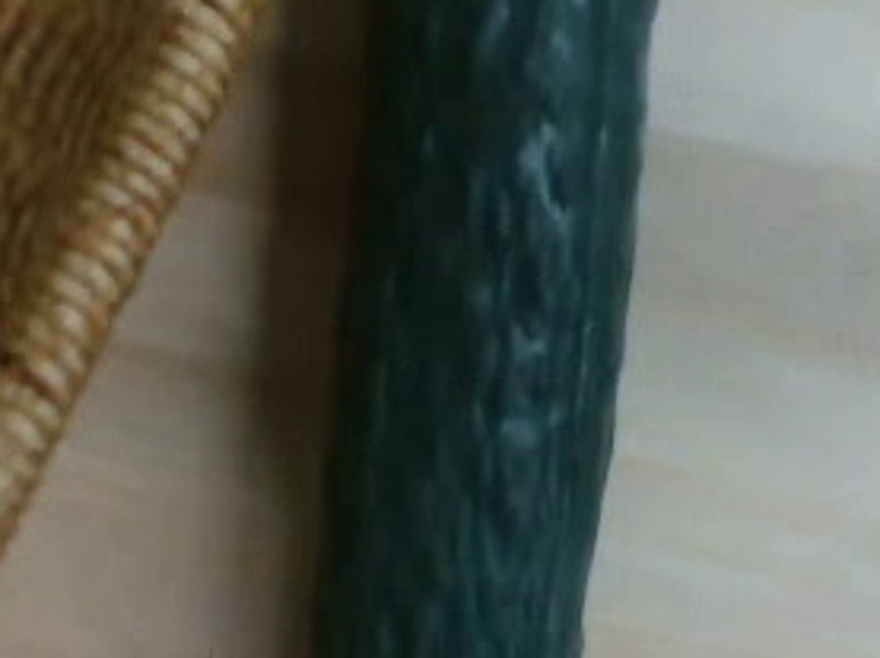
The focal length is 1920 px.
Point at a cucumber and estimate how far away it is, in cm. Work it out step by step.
Location: (484, 300)
Opposite edges: (344, 296), (623, 319)
Span in pixels = √((623 - 344)² + (319 - 296)²) = 280 px
Real span ≈ 3.6 cm
Depth = focal length × real span / span in pixels = 1920 × 3.6 / 280 = 24.7 cm
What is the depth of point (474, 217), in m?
0.240
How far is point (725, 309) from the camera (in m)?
0.274
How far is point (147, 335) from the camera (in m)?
0.273
